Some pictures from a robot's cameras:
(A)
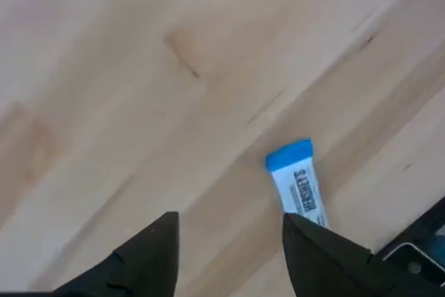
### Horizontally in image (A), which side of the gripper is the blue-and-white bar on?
Right

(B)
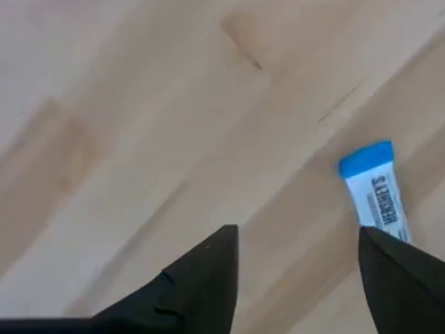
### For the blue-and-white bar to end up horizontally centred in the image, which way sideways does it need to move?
Left

